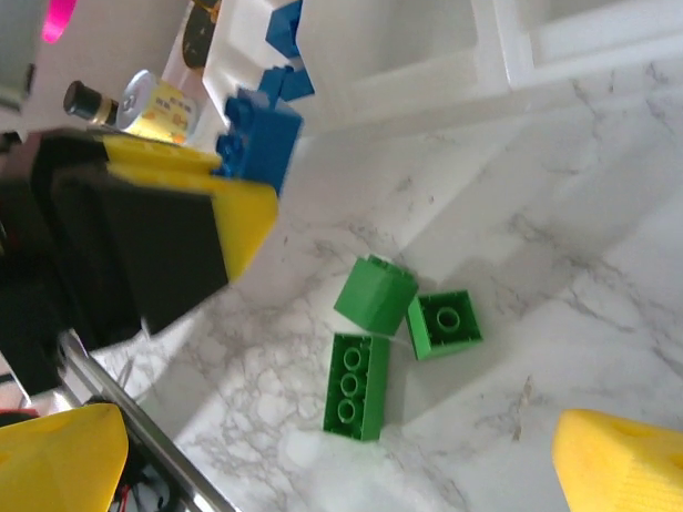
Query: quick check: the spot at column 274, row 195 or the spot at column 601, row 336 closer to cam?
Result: the spot at column 274, row 195
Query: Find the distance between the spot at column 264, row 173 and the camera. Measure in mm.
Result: around 174 millimeters
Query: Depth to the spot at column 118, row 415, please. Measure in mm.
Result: around 90 millimeters
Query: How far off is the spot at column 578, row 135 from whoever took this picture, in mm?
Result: around 245 millimeters
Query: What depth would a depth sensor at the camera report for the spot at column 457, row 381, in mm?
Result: around 253 millimeters
